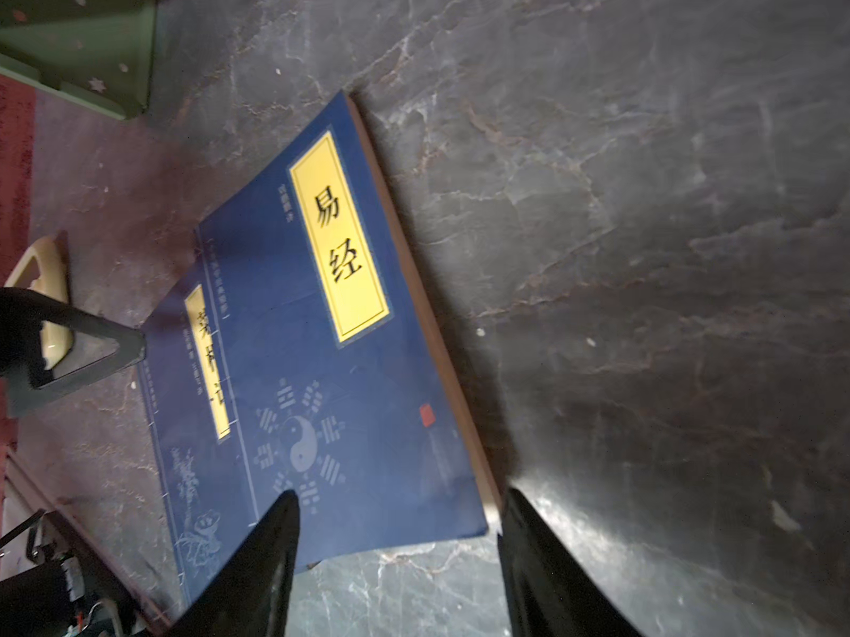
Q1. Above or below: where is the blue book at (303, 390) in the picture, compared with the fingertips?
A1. The blue book at (303, 390) appears above the fingertips in the picture.

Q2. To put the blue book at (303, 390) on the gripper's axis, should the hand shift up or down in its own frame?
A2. In the gripper frame, pointing straight at the blue book at (303, 390) requires the gripper to move down.

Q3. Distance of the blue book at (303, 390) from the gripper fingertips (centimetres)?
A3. The distance from the fingertips to the blue book at (303, 390) is 9.3 centimetres.

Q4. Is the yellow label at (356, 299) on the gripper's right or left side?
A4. To grasp the yellow label at (356, 299), the jaws have to slide left.

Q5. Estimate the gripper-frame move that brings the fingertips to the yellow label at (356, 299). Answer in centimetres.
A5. The TCP reaches the yellow label at (356, 299) after a tool-frame translation of 1.8 centimetres to the left, 2.1 centimetres up and 8.3 centimetres forward.

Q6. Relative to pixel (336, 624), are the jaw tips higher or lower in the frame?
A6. In the frame, the jaw tips appear higher than pixel (336, 624).

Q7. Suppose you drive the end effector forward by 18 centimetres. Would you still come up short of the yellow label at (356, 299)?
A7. no

